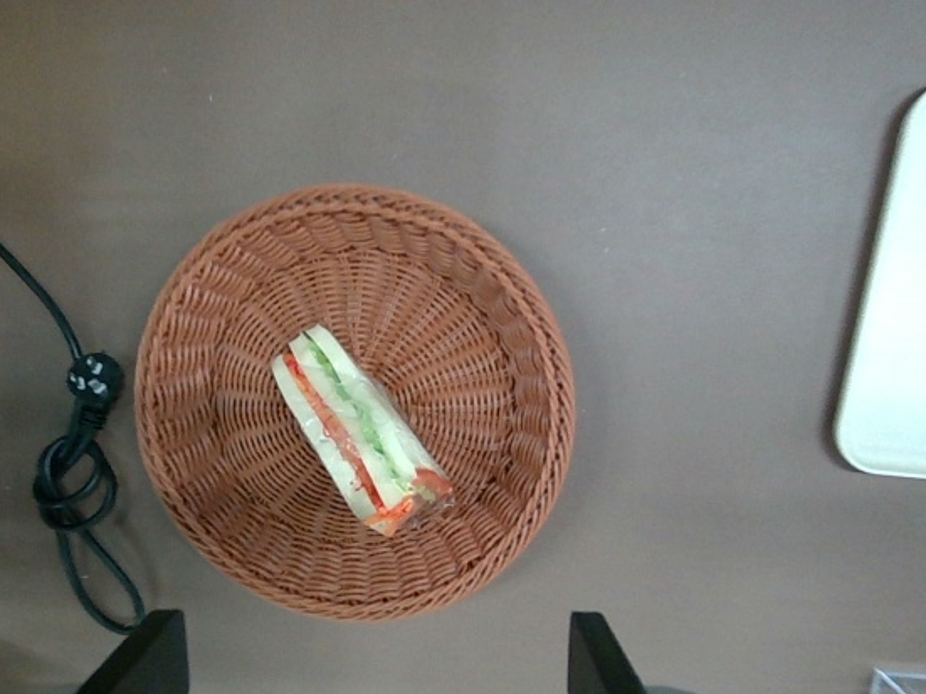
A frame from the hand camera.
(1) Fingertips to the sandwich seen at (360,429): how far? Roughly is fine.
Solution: 23 cm
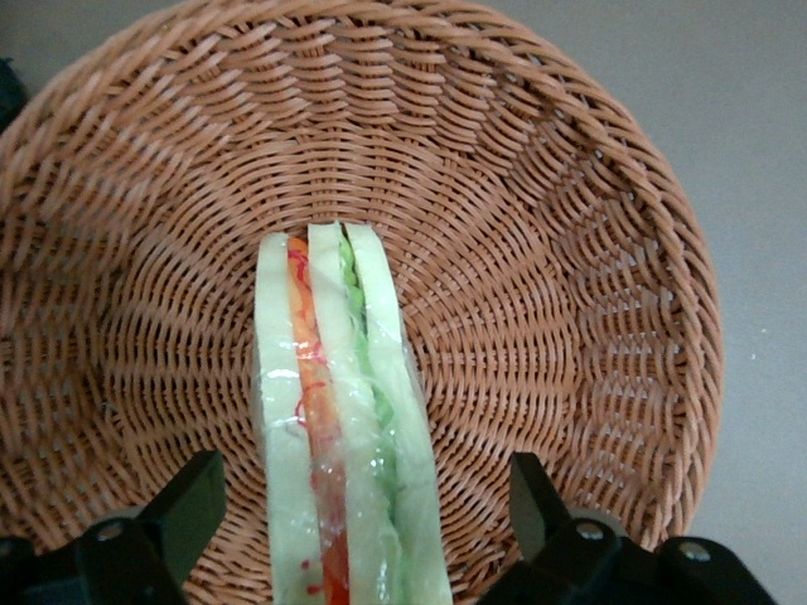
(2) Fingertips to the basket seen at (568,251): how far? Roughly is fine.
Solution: 13 cm
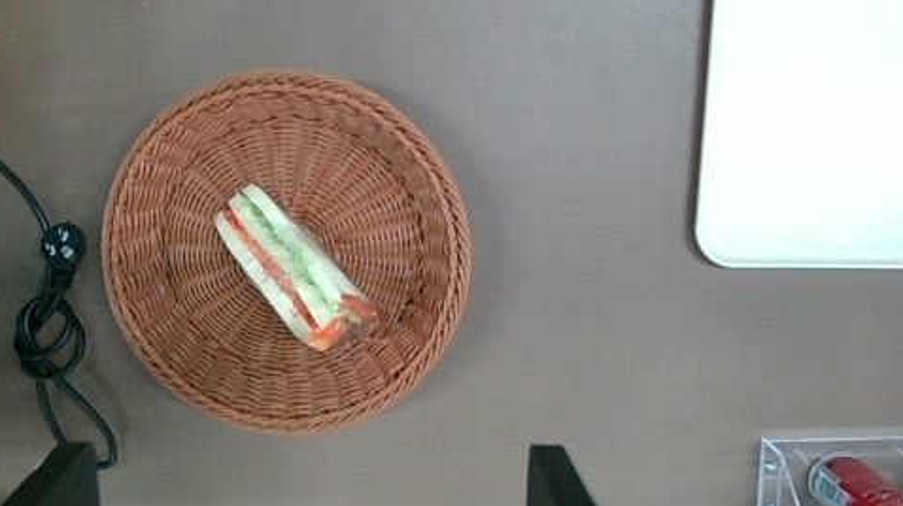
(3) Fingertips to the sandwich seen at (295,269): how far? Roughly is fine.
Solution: 38 cm
